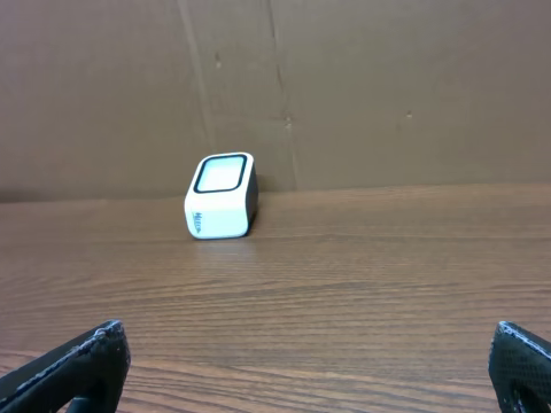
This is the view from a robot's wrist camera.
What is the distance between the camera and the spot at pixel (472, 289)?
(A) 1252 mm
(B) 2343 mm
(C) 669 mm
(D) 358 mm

(D) 358 mm

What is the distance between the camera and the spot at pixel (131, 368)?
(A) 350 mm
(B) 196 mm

(A) 350 mm

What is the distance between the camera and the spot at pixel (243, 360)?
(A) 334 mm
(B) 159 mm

(A) 334 mm

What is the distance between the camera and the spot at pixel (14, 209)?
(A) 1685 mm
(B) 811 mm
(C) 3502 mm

(B) 811 mm

